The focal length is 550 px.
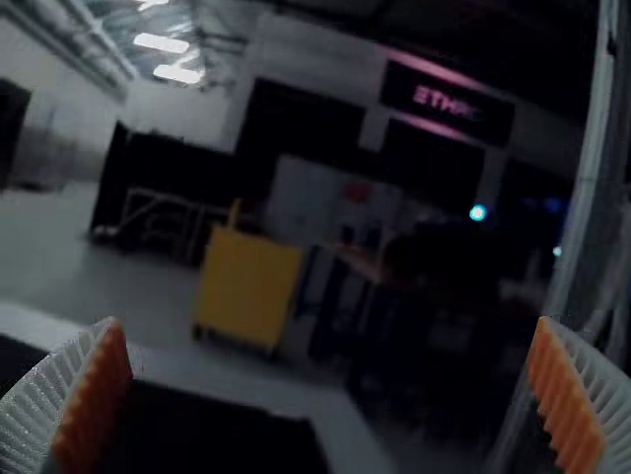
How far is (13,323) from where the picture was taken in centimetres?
92.2

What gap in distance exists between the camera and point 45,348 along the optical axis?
34.18 inches

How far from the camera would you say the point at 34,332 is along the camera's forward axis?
3.037 feet

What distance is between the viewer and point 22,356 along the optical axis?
76.6 centimetres

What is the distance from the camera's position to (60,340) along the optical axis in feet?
3.10

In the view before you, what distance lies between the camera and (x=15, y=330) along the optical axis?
2.915ft

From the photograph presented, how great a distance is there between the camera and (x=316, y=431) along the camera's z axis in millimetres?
904

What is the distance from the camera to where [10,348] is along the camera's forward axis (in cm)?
78.1

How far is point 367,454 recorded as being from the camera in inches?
33.35
